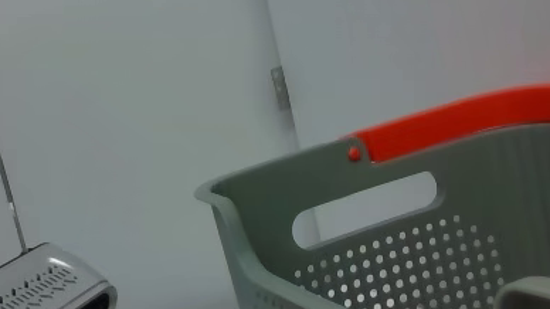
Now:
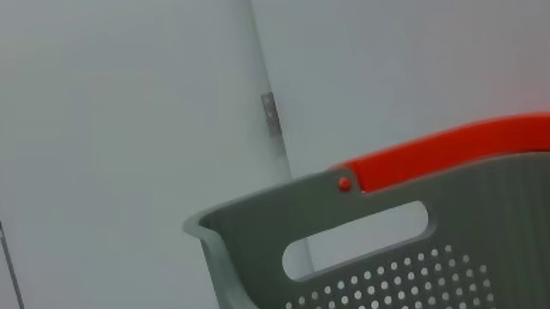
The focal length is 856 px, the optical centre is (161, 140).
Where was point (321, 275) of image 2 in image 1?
[330, 244]
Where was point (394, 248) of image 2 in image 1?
[403, 218]
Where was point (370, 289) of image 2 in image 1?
[379, 258]
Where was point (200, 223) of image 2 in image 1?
[212, 190]
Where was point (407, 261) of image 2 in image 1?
[416, 231]
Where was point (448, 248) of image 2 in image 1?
[456, 218]
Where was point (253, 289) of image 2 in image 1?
[263, 257]
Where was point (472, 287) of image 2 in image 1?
[480, 257]
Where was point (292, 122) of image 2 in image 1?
[302, 96]
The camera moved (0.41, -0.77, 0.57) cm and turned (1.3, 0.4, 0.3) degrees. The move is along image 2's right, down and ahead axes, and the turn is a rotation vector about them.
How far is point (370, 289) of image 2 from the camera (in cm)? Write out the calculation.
In image 1: (379, 258)
Lens distortion: small
Without the rotation = (379, 258) rotated by (-1.3, -0.4, -0.3) degrees = (374, 276)
Disparity in y = 276 − 289 = -13 px
Pixels from centre = 276 − 140 = 136 px
Depth = (focal length × move down − pixels from centre × move ahead) ÷ disparity = (856 × (-0.77) − 136 × 0.57) ÷ (-13) = (-659.12 − 77.52) ÷ (-13) = -736.64 ÷ (-13) = 56.7 cm
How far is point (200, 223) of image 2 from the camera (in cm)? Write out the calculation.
In image 1: (212, 190)
Lens distortion: small
Without the rotation = (212, 190) rotated by (-1.3, -0.4, -0.3) degrees = (206, 209)
Disparity in y = 209 − 223 = -14 px
Pixels from centre = 209 − 140 = 69 px
Depth = (focal length × move down − pixels from centre × move ahead) ÷ disparity = (856 × (-0.77) − 69 × 0.57) ÷ (-14) = (-659.12 − 39.33) ÷ (-14) = -698.45 ÷ (-14) = 49.9 cm
